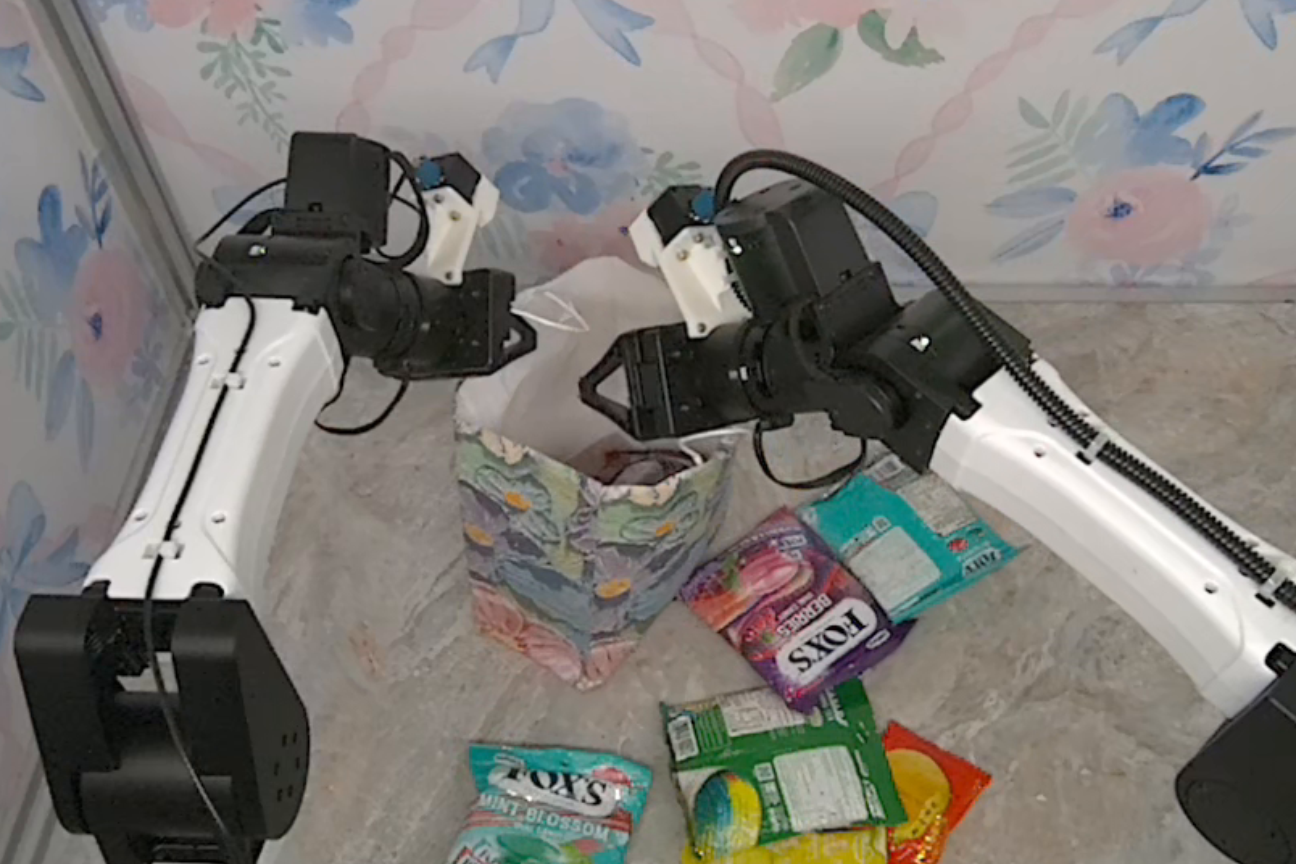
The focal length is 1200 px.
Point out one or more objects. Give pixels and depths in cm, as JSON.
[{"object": "teal mint candy bag", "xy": [908, 547], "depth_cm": 100.8}, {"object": "green lime candy bag", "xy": [758, 766], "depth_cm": 88.1}, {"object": "pink berry candy bag", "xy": [776, 598], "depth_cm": 97.9}]
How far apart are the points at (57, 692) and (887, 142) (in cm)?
85.9
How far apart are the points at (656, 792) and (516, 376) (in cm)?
32.5
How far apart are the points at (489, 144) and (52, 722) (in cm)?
75.0
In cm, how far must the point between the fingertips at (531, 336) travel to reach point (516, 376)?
3.4
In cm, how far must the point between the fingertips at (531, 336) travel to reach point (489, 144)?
33.1
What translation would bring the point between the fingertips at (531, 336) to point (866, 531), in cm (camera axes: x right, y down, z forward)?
26.5, 15.6, 14.4
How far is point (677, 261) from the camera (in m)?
0.730
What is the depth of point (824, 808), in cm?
86.1
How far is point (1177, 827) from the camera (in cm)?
88.8
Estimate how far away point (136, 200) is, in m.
1.130
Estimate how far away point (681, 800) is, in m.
0.870
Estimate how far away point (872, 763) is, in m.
0.896
